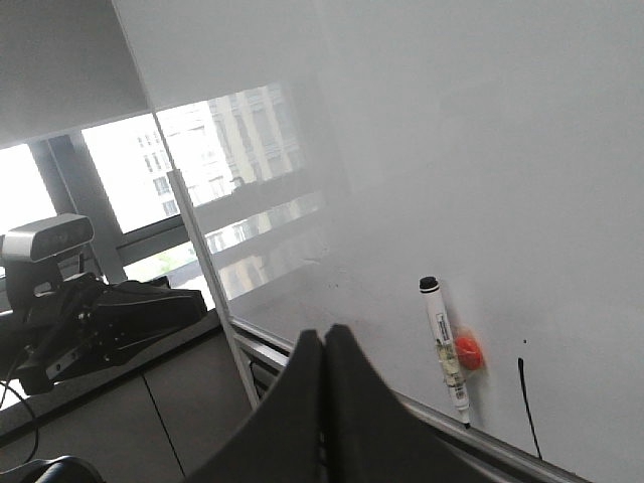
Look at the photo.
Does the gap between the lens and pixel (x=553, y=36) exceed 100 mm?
yes
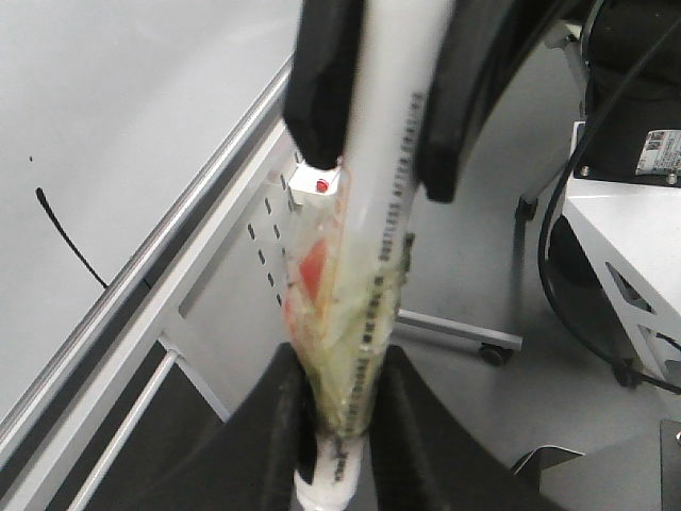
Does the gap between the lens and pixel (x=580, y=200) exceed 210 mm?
yes
